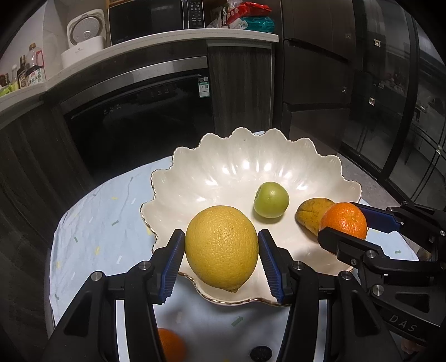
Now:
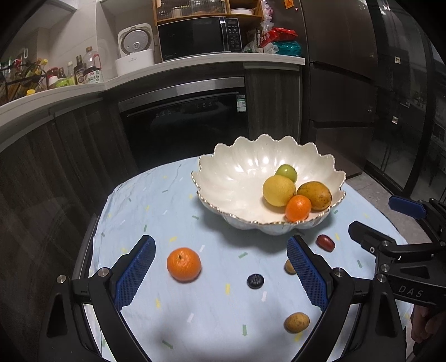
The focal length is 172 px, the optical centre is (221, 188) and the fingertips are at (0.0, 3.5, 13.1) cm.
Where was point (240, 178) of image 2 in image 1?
[214, 195]
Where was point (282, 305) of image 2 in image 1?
out of view
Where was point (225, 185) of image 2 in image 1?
[194, 210]
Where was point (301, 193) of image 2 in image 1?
[306, 219]
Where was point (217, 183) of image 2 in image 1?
[183, 210]
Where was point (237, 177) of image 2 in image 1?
[209, 195]
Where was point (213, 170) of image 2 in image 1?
[174, 189]
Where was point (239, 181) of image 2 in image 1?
[213, 200]
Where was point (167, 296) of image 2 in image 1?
out of view
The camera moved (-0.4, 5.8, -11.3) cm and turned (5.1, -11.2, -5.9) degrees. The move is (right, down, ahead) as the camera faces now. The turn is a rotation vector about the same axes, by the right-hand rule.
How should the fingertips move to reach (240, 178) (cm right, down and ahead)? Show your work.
Same point in image 1: (214, 195)
Lens distortion: small
Without the rotation = (214, 195) rotated by (-5.1, 11.2, 5.9) degrees = (246, 212)
Shift in y = 212 - 178 = 34 px
Pixels from centre = 212 - 188 = 24 px
Depth = (focal length · move down - pixels from centre · move ahead) / shift = (172 · 5.8 - 24 · (-11.3)) / 34 = (997.6 - (-271.2)) / 34 = 1268.8 / 34 = 37.3 cm
Right of the camera ≈ 4.3 cm
Down from the camera ≈ -2.2 cm
Offset = (right, down, depth) - fingertips = (4.3, -2.2, 37.3) - (0.0, 3.5, 13.1) = (4.3, -5.7, 24.2) cm
Between the fingers? no
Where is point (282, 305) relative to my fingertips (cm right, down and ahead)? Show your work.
Same point in image 1: out of view, so can't triangulate
Estimated depth ≈ 16.5 cm
Right of the camera ≈ 7.6 cm
Down from the camera ≈ 14.4 cm
Offset = (right, down, depth) - fingertips = (7.6, 14.4, 16.5) - (0.0, 3.5, 13.1) = (7.6, 10.9, 3.4) cm
Between the fingers? no
